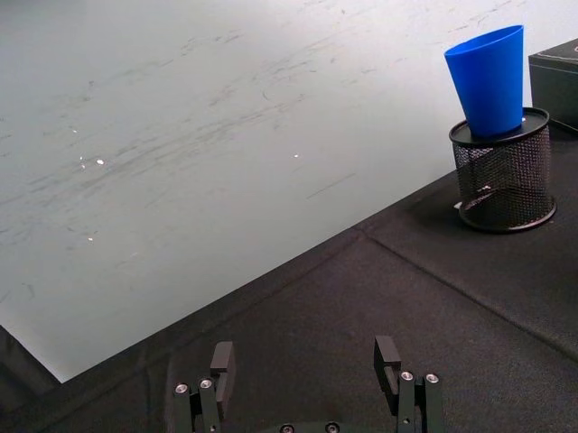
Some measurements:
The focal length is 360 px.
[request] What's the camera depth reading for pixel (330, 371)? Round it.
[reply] approx. 28 cm
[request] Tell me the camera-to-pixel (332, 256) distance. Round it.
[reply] approx. 41 cm
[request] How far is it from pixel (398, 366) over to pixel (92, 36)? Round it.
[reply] approx. 61 cm
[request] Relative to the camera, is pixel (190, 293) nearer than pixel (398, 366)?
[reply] no
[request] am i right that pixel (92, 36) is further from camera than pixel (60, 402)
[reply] yes
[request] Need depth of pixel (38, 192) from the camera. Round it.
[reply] approx. 57 cm
